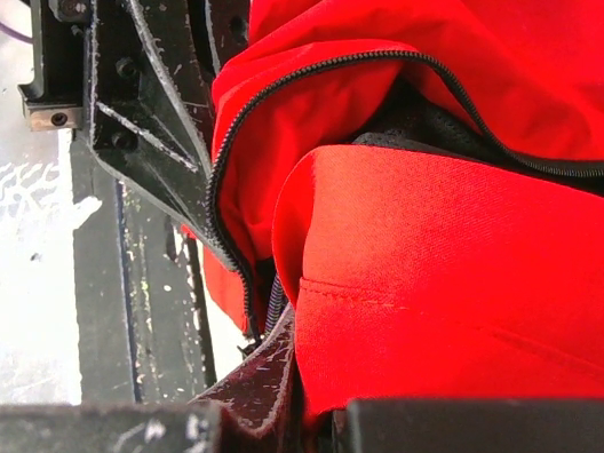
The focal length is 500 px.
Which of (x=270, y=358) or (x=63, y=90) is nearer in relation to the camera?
(x=270, y=358)

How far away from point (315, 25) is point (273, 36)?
14 mm

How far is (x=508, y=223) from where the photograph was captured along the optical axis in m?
0.095

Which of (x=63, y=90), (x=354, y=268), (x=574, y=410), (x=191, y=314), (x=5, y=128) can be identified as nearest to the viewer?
(x=574, y=410)

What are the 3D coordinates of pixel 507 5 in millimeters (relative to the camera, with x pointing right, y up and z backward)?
(83, 89, -196)

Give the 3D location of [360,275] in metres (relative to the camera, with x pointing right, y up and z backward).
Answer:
(0.011, -0.009, -0.092)

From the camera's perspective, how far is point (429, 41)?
0.564 ft

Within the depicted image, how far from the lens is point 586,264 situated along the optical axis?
0.094m

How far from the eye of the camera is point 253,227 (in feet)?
0.542

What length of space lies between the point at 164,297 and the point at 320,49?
27.9 centimetres

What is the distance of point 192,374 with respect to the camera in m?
0.357

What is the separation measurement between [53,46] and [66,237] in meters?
0.299

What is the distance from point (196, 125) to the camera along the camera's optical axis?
16.3 cm

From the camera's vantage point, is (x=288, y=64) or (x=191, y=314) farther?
(x=191, y=314)

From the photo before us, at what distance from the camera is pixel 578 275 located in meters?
0.094

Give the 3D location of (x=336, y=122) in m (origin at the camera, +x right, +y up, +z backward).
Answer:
(0.012, 0.034, -0.165)

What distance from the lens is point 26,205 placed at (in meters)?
0.485

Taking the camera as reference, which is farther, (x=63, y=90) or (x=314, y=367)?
(x=63, y=90)

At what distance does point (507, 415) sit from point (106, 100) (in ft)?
0.611

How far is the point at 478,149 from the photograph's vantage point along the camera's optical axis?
0.184 metres

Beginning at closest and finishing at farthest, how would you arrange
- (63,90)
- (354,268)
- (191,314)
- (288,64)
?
1. (354,268)
2. (288,64)
3. (63,90)
4. (191,314)

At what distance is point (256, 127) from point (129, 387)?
287mm

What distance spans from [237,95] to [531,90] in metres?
0.117
